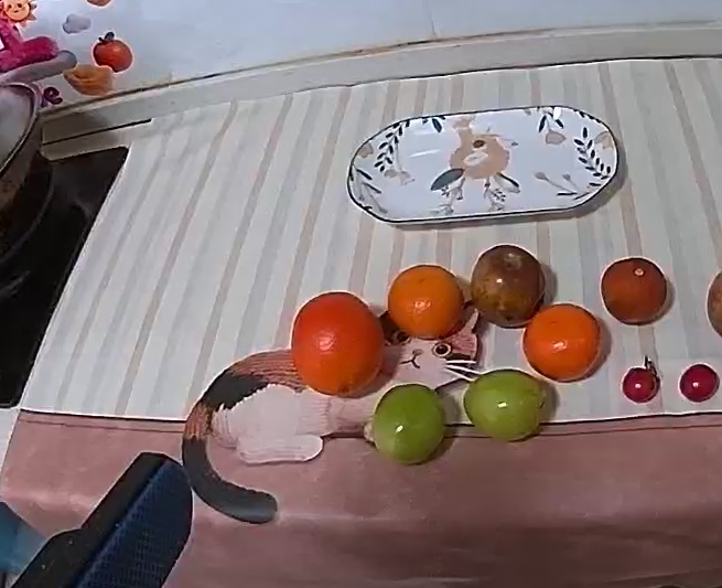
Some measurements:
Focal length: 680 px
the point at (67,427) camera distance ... 644 millimeters
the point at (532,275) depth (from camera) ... 553 millimeters
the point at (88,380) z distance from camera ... 676 millimeters
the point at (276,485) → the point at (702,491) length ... 338 millimeters
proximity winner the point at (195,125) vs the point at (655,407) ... The point at (655,407)
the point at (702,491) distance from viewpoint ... 446 millimeters
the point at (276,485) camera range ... 549 millimeters
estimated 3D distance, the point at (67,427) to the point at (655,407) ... 554 millimeters
